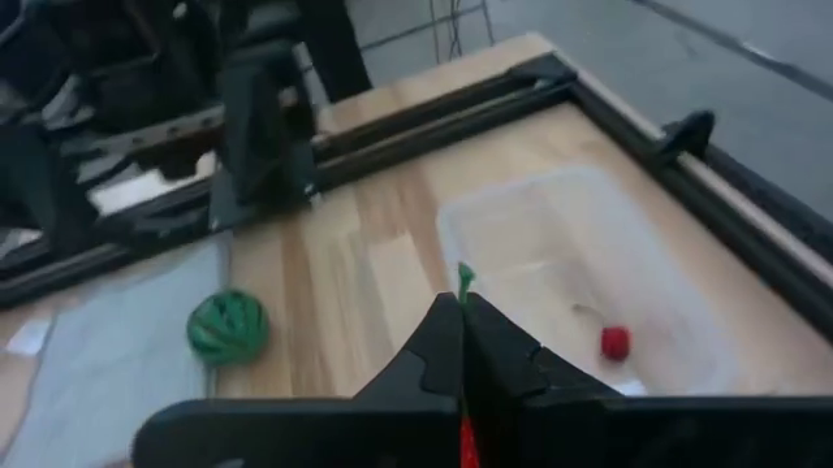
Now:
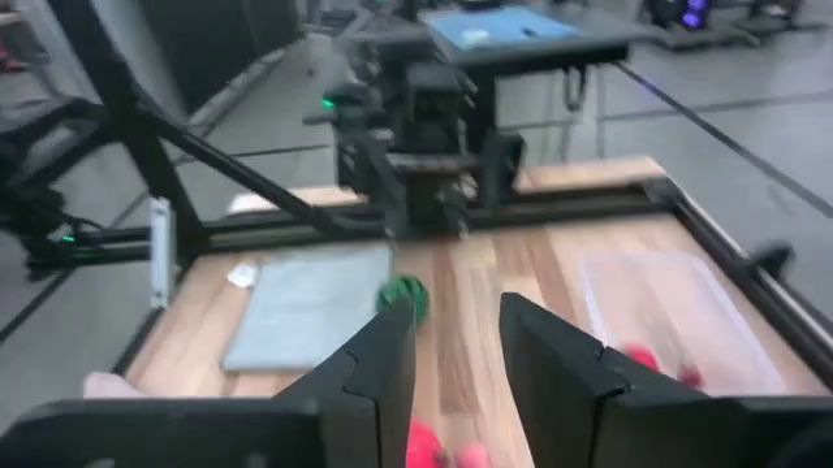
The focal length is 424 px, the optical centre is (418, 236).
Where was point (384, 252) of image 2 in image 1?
[212, 253]
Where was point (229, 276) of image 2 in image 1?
[12, 342]
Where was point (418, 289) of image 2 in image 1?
[244, 309]
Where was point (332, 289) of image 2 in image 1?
[146, 326]
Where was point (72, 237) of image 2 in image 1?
out of view
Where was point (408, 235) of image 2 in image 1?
[243, 219]
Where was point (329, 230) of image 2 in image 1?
[138, 241]
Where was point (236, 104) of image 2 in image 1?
hidden
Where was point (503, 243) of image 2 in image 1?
[367, 195]
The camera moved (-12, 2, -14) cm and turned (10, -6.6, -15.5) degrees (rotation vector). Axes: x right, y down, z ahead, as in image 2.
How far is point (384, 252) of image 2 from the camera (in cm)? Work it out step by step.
In image 1: (212, 253)
Lens distortion: small
Without the rotation = (212, 253) rotated by (-10, 6.6, 15.5) degrees = (260, 277)
Disparity in x = 260 - 384 = -124 px
Pixels from centre = 260 - 418 = -158 px
Depth = (focal length * move right - pixels from centre * move ahead) / disparity = (424 * (-12) - (-158) * (-14)) / (-124) = (-5088 - 2212) / (-124) = -7300 / (-124) = 58.9 cm
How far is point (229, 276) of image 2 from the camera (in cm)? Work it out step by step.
In image 1: (12, 342)
Lens distortion: small
Without the rotation = (12, 342) rotated by (-10, 6.6, 15.5) degrees = (63, 307)
Disparity in x = 63 - 229 = -166 px
Pixels from centre = 63 - 418 = -355 px
Depth = (focal length * move right - pixels from centre * move ahead) / disparity = (424 * (-12) - (-355) * (-14)) / (-166) = (-5088 - 4970) / (-166) = -10058 / (-166) = 60.6 cm
